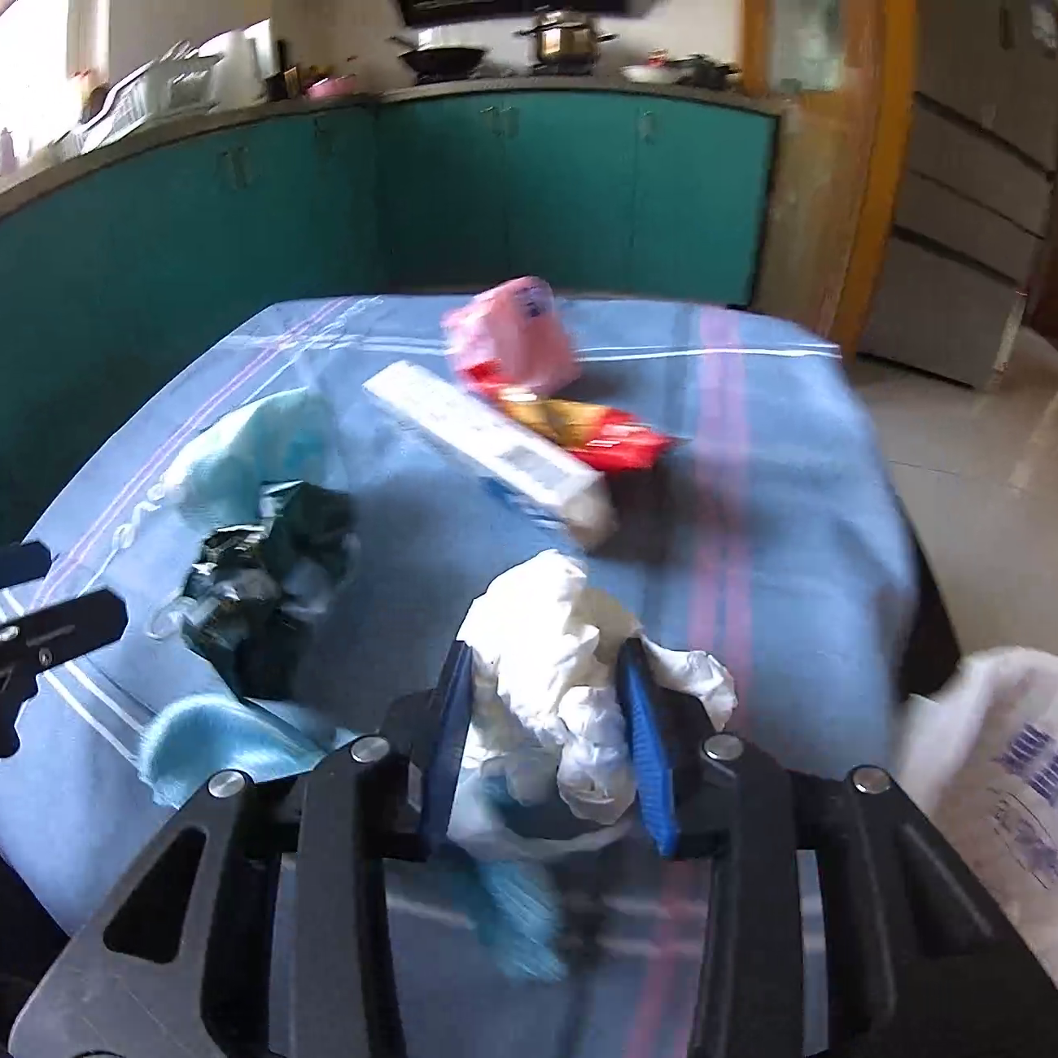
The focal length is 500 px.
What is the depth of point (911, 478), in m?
1.005
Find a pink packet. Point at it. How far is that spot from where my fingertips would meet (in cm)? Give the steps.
Where the fingertips would meet: at (554, 665), depth ≈ 12.9 cm
Pink packet: at (509, 325), depth ≈ 24.8 cm
Ahead = object depth − fingertip depth = 24.8 − 12.9 = 11.9 cm
Right of the fingertips ≈ -2.3 cm
Down from the fingertips ≈ -14.3 cm
Straight-line distance = √(ahead² + right² + down²) = √(11.9² + (-2.3)² + (-14.3)²) = 18.7 cm
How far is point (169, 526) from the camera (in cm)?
21.8
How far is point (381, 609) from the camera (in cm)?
18.8
